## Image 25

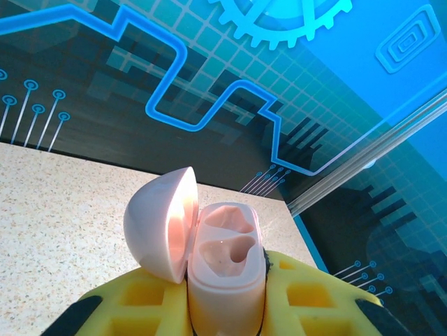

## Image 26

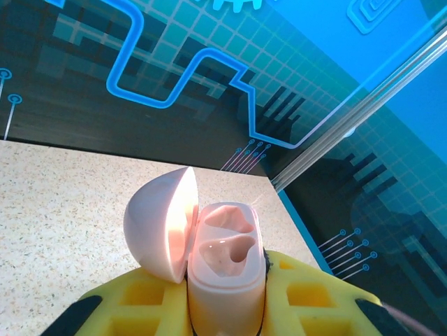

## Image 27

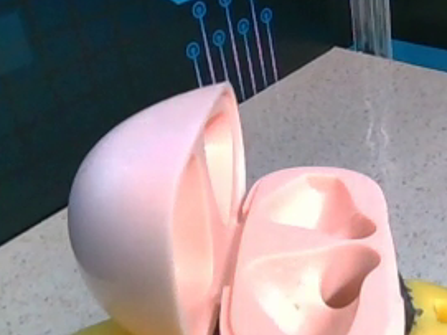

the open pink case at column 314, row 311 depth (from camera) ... 0.074 m.
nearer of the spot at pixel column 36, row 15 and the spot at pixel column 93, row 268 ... The spot at pixel column 93, row 268.
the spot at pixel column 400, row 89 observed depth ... 0.704 m.
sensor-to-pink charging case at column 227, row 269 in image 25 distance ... 0.071 m.
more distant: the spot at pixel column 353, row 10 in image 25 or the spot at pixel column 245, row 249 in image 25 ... The spot at pixel column 353, row 10 in image 25.
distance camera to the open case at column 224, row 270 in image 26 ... 0.071 m.
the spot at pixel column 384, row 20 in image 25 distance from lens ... 0.498 m.
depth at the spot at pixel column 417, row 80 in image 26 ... 0.716 m.
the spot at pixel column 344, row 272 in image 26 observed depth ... 0.797 m.
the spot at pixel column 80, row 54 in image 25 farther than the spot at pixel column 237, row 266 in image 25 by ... 0.315 m.
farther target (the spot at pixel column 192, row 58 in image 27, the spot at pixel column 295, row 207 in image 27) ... The spot at pixel column 192, row 58 in image 27.
